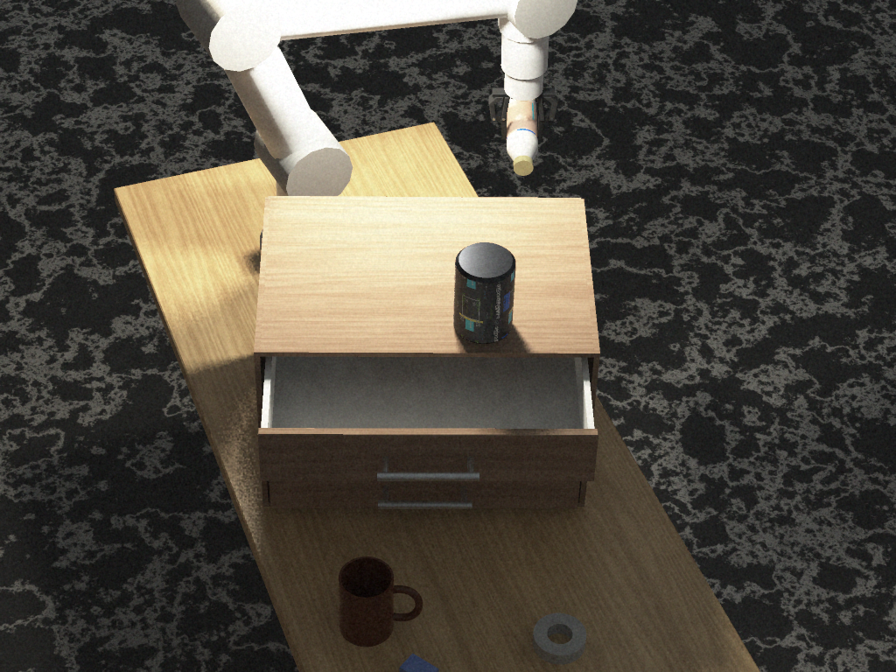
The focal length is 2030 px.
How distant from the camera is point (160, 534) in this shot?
11.540 feet

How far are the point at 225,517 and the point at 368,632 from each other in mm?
1077

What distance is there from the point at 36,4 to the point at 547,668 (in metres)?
2.68

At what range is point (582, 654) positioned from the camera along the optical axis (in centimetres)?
253.1

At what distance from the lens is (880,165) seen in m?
4.31

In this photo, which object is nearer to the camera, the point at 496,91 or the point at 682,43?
the point at 496,91

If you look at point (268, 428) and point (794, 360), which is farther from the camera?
point (794, 360)

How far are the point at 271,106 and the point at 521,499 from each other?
25.37 inches

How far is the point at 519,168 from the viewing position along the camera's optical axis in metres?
3.08

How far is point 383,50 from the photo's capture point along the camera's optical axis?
457.6cm

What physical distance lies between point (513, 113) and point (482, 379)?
2.204ft

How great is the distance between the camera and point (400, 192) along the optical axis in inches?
125.29

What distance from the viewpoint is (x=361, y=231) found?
267.6 centimetres

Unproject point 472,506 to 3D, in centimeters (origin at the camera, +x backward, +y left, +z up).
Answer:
(-268.9, -3.3, -22.5)

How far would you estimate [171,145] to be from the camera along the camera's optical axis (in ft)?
14.13

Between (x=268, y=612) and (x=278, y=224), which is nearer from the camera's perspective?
(x=278, y=224)

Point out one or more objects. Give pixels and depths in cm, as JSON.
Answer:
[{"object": "bottle", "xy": [521, 135], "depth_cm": 309.9}, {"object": "mug", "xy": [370, 601], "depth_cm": 247.2}]

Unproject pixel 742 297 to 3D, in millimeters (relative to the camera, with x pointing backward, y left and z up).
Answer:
(-3999, -580, 77)
